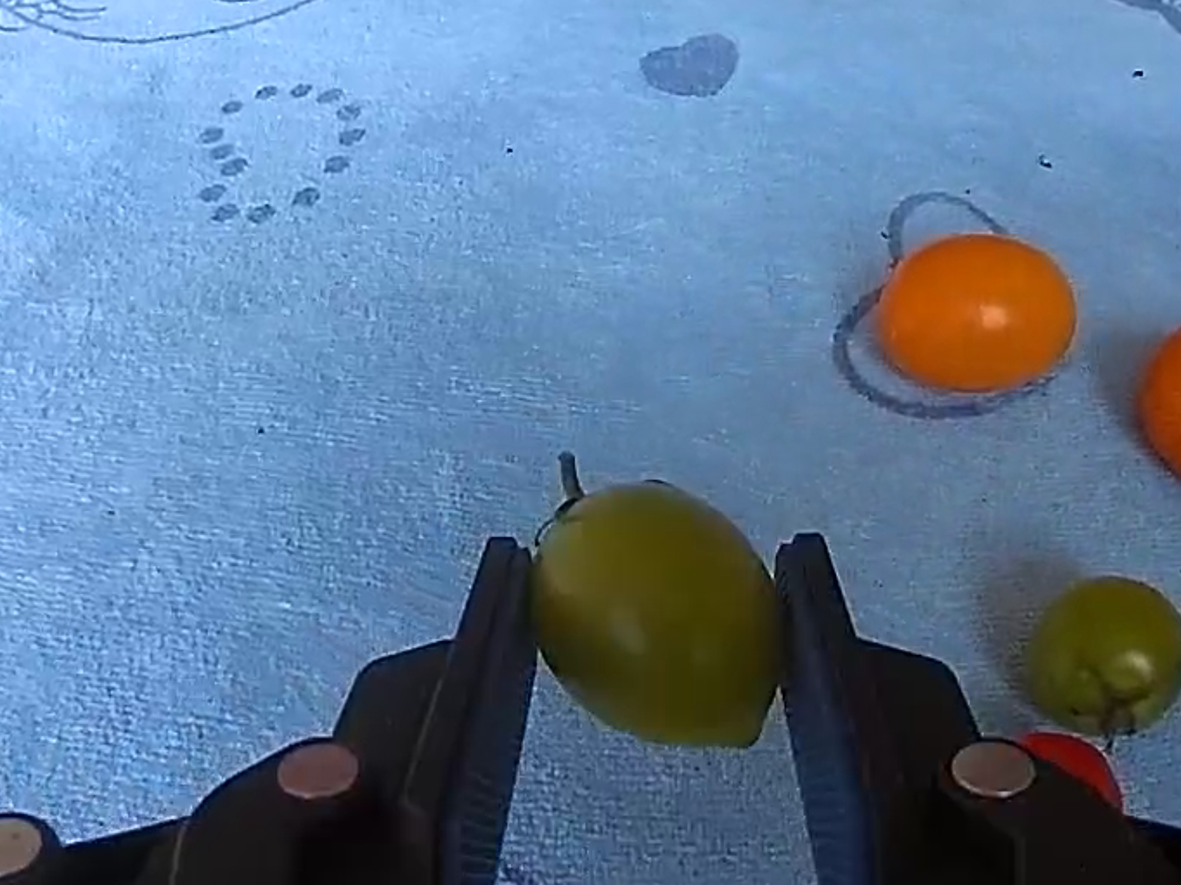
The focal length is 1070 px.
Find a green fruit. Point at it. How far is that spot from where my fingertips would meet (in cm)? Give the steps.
Where the fingertips would meet: at (652, 575), depth ≈ 13.1 cm
Green fruit: at (658, 613), depth ≈ 10.7 cm
Forward = object depth - fingertip depth = 10.7 - 13.1 = -2.4 cm
Right of the fingertips ≈ 0.1 cm
Down from the fingertips ≈ -0.2 cm
Straight-line distance = sqrt(forward^2 + right^2 + down^2) = sqrt((-2.4)^2 + 0.1^2 + (-0.2)^2) = 2.4 cm
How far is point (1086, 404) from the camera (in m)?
0.23
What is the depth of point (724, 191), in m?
0.29
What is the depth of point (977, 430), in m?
0.23
